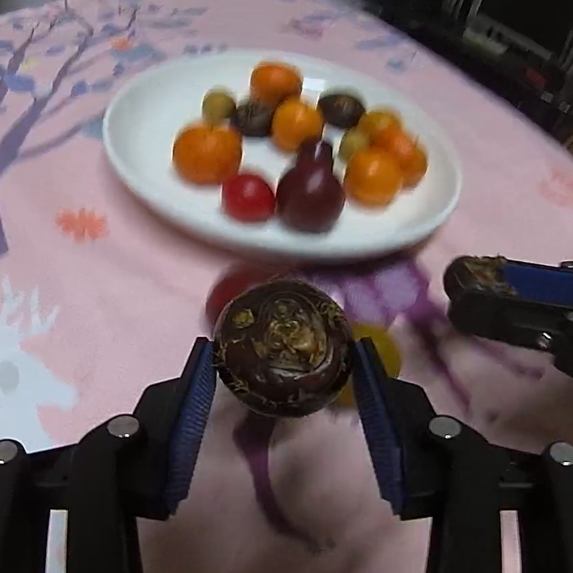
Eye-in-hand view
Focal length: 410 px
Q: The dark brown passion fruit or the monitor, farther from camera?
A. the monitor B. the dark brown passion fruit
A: A
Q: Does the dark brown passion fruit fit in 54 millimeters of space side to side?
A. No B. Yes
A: B
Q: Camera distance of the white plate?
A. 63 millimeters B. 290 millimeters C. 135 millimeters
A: B
